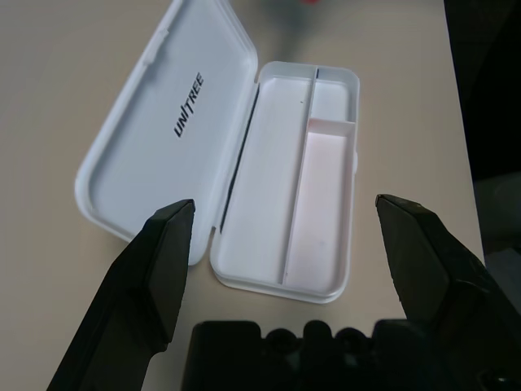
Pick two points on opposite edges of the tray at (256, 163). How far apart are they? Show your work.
Real size ≈ 15.8 cm
Edge pixels: (122, 91), (352, 215)
Apparent size = sqrt((352 - 122)^2 + (215 - 91)^2) = 261 px
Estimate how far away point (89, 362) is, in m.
0.061
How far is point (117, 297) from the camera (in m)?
0.073
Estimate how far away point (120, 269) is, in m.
0.081
